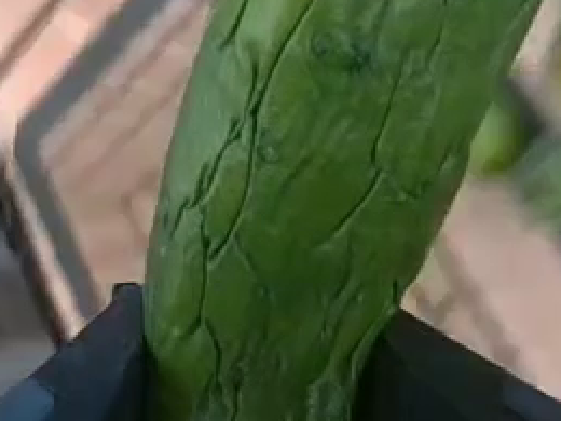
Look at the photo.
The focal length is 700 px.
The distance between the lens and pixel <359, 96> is 6.8 centimeters.
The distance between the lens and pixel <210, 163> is 7.0 centimeters.
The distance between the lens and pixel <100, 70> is 42.2 centimeters.
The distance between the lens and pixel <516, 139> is 26.4 centimeters.
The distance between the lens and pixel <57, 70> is 44.3 centimeters.
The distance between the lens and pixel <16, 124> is 47.0 centimeters.
